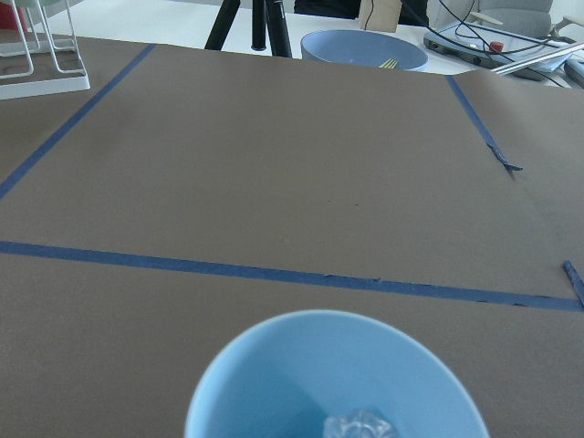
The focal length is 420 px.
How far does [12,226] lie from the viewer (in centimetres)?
28.0

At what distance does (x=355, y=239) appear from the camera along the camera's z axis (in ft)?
0.975

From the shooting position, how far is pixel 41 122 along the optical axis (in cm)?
38.8

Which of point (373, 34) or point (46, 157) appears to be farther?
point (373, 34)

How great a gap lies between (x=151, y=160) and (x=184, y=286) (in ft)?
0.479

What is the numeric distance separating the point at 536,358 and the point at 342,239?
0.437 feet

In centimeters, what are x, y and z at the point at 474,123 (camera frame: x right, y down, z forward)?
(19.8, -10.6, 46.1)

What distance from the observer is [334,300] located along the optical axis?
0.830 feet

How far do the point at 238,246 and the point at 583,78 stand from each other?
931 millimetres

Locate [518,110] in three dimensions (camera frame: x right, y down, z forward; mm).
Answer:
(266, -130, 498)

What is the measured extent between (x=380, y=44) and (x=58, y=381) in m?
0.693

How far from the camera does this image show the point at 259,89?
0.485 meters

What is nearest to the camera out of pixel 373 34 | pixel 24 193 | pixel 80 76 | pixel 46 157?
pixel 24 193

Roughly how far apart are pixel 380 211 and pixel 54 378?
0.767 feet

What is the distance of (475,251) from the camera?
298 mm

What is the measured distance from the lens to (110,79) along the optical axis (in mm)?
474

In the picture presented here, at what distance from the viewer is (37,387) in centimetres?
19.8

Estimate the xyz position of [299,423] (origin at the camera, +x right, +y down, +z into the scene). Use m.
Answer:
(0.003, 0.092, 0.192)

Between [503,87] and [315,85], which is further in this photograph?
[503,87]

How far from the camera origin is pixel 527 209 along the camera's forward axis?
34.3 cm

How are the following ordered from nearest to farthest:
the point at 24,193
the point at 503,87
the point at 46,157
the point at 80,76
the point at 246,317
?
1. the point at 246,317
2. the point at 24,193
3. the point at 46,157
4. the point at 80,76
5. the point at 503,87

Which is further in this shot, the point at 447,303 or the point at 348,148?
the point at 348,148

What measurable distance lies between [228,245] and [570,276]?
0.231 metres
